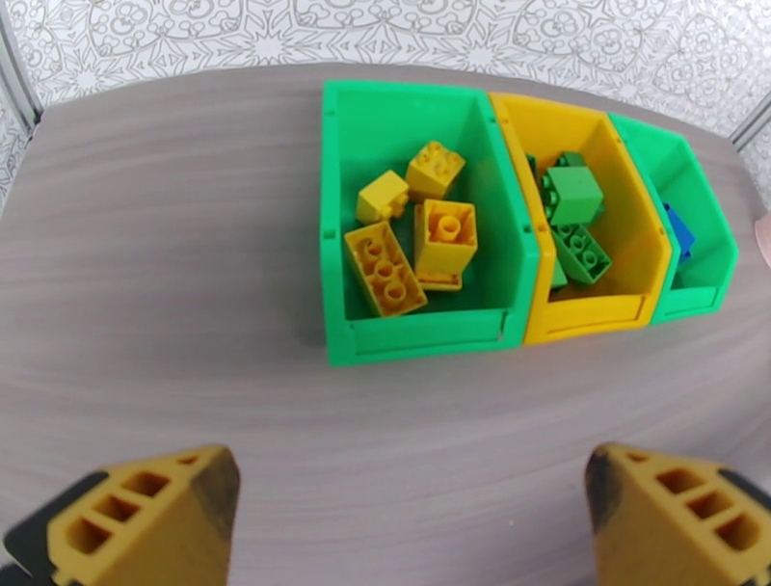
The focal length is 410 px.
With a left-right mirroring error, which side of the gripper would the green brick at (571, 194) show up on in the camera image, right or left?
left
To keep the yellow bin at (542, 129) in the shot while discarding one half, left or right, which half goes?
left
